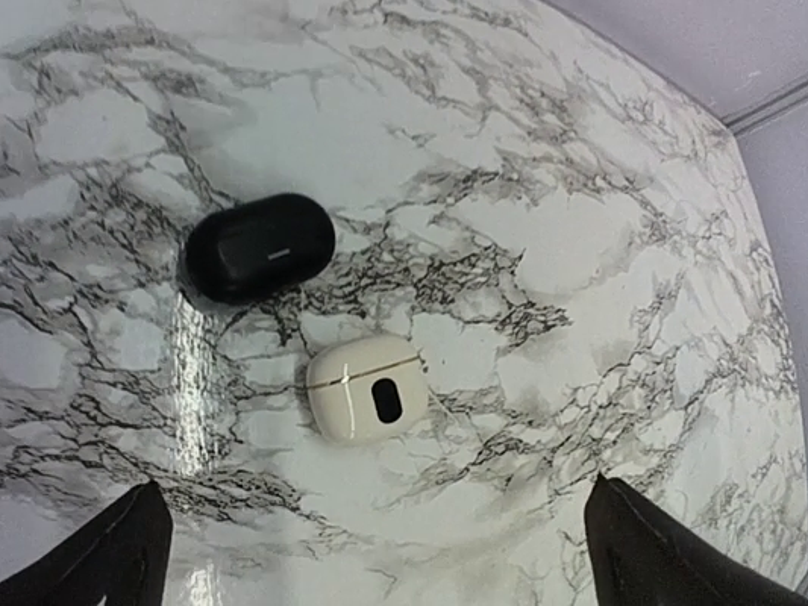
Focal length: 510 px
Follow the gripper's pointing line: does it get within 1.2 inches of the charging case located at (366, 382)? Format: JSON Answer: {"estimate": false}
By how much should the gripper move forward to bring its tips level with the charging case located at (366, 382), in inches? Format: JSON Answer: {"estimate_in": 3.9}
